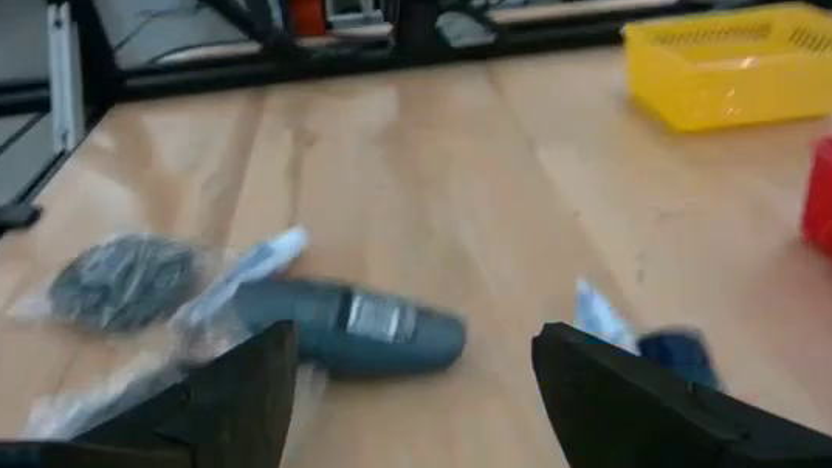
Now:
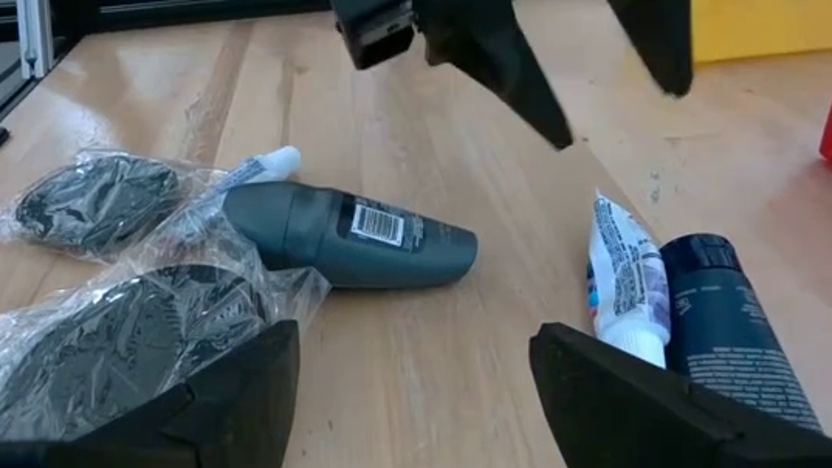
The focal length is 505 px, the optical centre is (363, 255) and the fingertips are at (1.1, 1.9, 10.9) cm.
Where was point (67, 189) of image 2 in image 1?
[94, 270]
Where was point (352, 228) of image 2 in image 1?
[350, 322]
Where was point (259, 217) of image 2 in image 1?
[266, 311]
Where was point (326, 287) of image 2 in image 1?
[325, 379]
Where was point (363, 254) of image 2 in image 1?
[359, 344]
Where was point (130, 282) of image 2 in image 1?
[150, 377]
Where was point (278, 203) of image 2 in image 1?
[283, 299]
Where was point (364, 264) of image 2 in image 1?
[361, 352]
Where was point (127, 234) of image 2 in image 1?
[149, 319]
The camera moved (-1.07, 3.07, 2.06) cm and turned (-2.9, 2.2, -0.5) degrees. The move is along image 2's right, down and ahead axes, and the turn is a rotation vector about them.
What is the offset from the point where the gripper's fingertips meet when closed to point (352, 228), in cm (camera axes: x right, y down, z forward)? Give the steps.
Same point in image 1: (350, 322)
Lens distortion: small
Corrected for the turn = (350, 322) rotated by (2.9, -2.2, 0.5) degrees = (330, 296)
Parallax in y = 296 - 228 = 68 px
Pixels from centre = 296 - 255 = 41 px
Depth = (focal length × move down - pixels from centre × move ahead) / parallax = (505 × 3.07 - 41 × 2.06) / 68 = (1550.35 - 84.46) / 68 = 1465.89 / 68 = 21.6 cm
Right of the camera = (x - centre x) × depth / focal length = (352 - 363) × 21.6 / 505 = -0.5 cm
Down from the camera = (y - centre y) × depth / focal length = (228 - 255) × 21.6 / 505 = -1.2 cm
Offset = (right, down, depth) - fingertips = (-0.5, -1.2, 21.6) - (1.1, 1.9, 10.9) = (-1.6, -3.1, 10.7) cm
If I closed now, would that point be between the fingertips? no
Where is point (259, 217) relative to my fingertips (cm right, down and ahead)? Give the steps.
Same point in image 1: (266, 311)
Lens distortion: small
Corrected for the turn = (266, 311) rotated by (2.9, -2.2, 0.5) degrees = (246, 285)
Parallax in y = 285 - 217 = 68 px
Pixels from centre = 285 - 255 = 30 px
Depth = (focal length × move down - pixels from centre × move ahead) / parallax = (505 × 3.07 - 30 × 2.06) / 68 = (1550.35 - 61.8) / 68 = 1488.55 / 68 = 21.9 cm
Right of the camera = (x - centre x) × depth / focal length = (259 - 363) × 21.9 / 505 = -4.5 cm
Down from the camera = (y - centre y) × depth / focal length = (217 - 255) × 21.9 / 505 = -1.6 cm
Offset = (right, down, depth) - fingertips = (-4.5, -1.6, 21.9) - (1.1, 1.9, 10.9) = (-5.6, -3.5, 11.0) cm
If I closed now, would that point be between the fingertips? no
